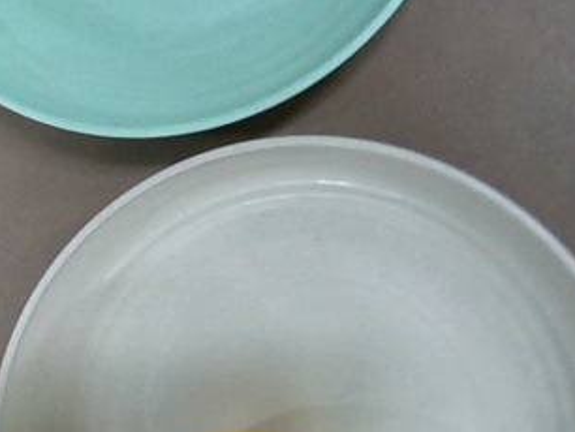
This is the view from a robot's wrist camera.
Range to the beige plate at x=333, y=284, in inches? 8.9 inches from the camera.
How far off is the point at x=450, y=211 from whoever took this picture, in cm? Looks like 21.4 centimetres.
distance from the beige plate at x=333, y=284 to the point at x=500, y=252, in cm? Somewhere around 5.1 centimetres.
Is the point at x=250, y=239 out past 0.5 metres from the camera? no
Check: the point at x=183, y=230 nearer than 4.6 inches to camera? no
